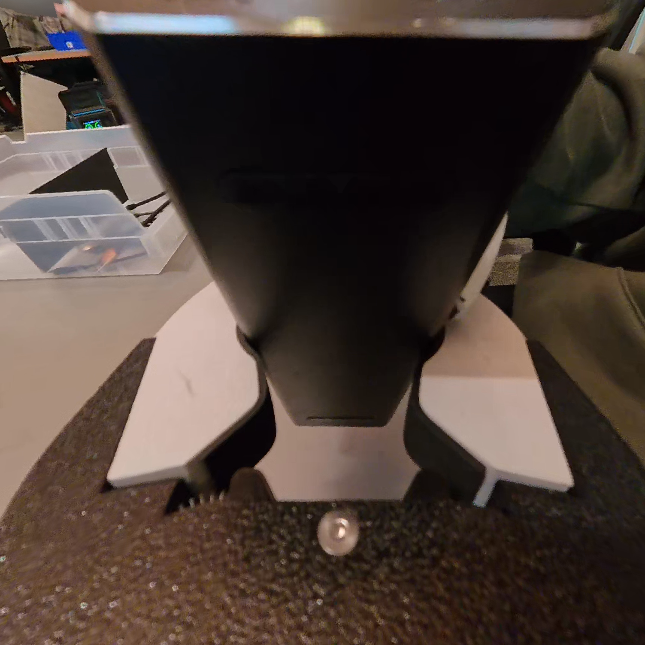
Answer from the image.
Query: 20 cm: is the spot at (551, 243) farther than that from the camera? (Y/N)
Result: Y
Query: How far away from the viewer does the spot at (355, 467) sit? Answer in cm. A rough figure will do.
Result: 22 cm
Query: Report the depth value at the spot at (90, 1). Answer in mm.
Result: 30 mm
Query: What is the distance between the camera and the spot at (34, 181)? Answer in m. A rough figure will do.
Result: 0.51 m
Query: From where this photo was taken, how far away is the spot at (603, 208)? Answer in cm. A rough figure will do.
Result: 27 cm
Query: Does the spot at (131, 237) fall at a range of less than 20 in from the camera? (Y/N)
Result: Y
